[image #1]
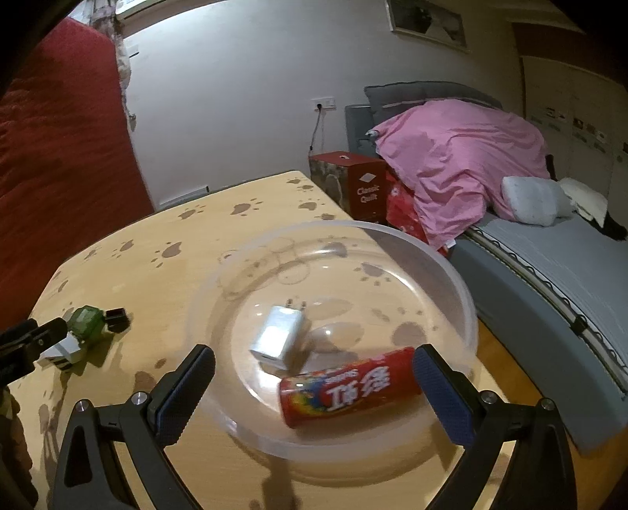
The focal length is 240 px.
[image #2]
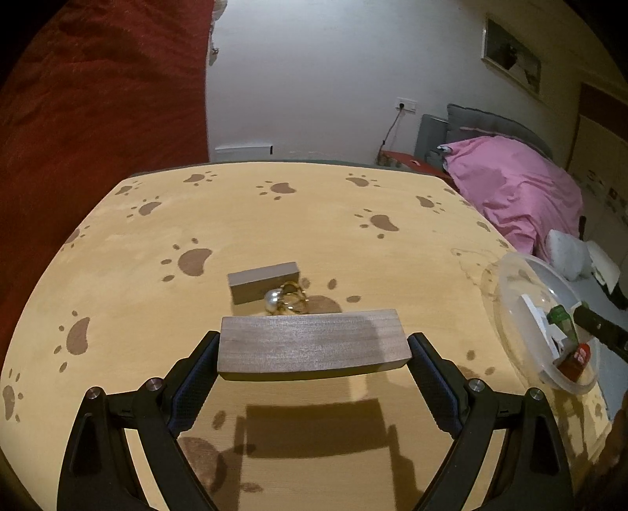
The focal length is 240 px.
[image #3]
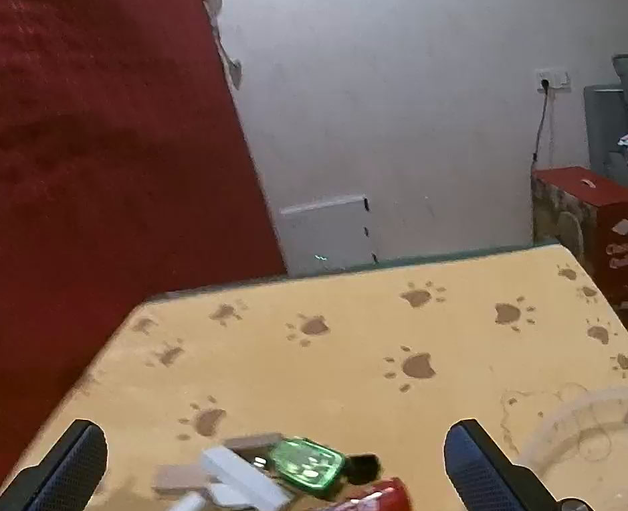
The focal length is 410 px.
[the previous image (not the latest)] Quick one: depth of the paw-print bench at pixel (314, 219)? About 31.2 centimetres.
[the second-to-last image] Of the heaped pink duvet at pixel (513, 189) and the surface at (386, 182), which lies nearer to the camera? The surface at (386, 182).
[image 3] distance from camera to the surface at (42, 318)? About 55.0 centimetres.
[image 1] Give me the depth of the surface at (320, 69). About 126.5 centimetres.
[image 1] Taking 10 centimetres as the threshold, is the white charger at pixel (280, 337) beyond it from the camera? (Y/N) Y.
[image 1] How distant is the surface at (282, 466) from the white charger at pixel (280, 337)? About 9.2 centimetres.
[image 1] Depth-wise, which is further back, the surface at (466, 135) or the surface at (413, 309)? The surface at (466, 135).
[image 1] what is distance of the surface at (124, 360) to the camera About 18.5 centimetres.
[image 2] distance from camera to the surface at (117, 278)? About 20.2 centimetres.
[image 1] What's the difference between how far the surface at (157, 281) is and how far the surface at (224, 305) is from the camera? About 4.3 centimetres.
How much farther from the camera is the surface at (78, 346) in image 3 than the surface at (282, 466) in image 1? 49.7 centimetres.
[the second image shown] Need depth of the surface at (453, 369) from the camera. About 7.8 centimetres.
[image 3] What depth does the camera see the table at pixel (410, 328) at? About 49.3 centimetres.
